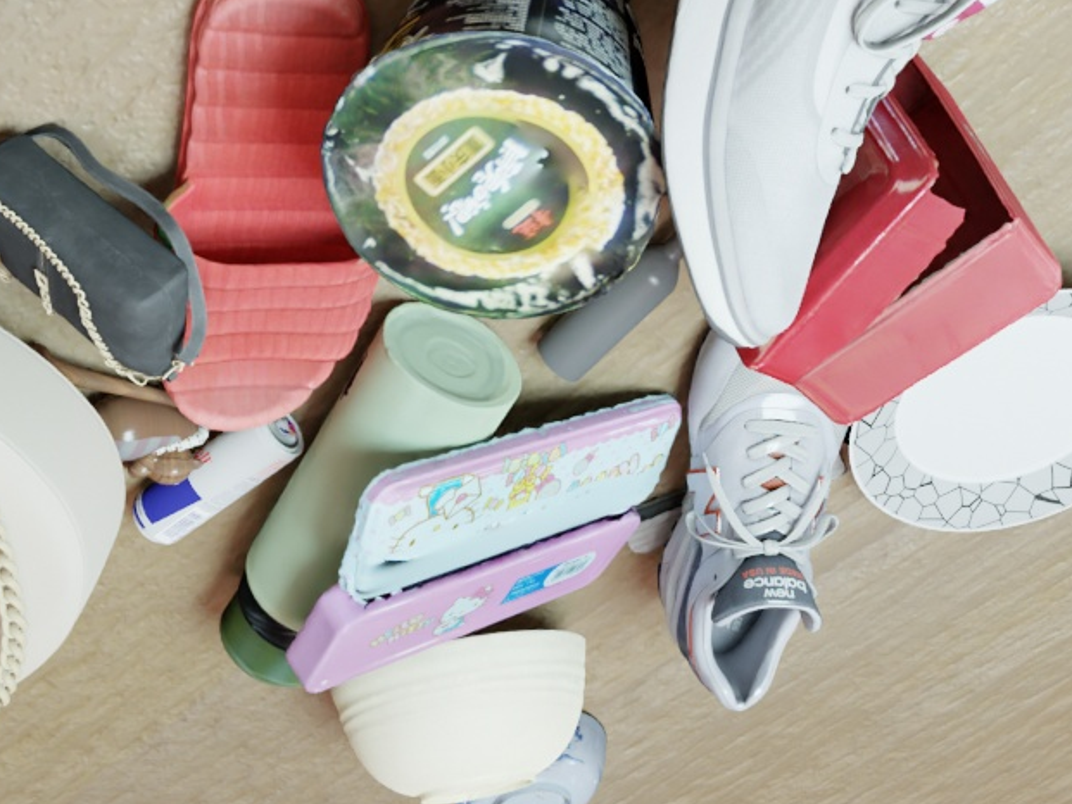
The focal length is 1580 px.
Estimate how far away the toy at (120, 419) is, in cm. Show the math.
Edge pixels: (38, 346), (185, 478)
Physical span parallel to the image plane ≈ 9.8 cm
Span in the image = √((185 - 38)² + (478 - 346)²) = 198 px
Distance from the camera = focal length × physical span / span in the image = 1580 × 9.8 / 198 = 78.2 cm
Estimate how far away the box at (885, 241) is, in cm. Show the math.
Edge pixels: (737, 351), (1003, 179)
Physical span parallel to the image plane ≈ 14.2 cm
Span in the image = √((1003 - 737)² + (351 - 179)²) = 317 px
Distance from the camera = focal length × physical span / span in the image = 1580 × 14.2 / 317 = 70.8 cm
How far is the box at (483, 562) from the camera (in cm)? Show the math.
Edge pixels: (302, 685), (675, 401)
Physical span parallel to the image plane ≈ 24.4 cm
Span in the image = √((675 - 302)² + (685 - 401)²) = 469 px
Distance from the camera = focal length × physical span / span in the image = 1580 × 24.4 / 469 = 82.2 cm
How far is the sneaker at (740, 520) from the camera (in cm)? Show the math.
Edge pixels: (776, 380), (723, 703)
Physical span parallel to the image plane ≈ 17.4 cm
Span in the image = √((776 - 723)² + (703 - 380)²) = 327 px
Distance from the camera = focal length × physical span / span in the image = 1580 × 17.4 / 327 = 84.1 cm
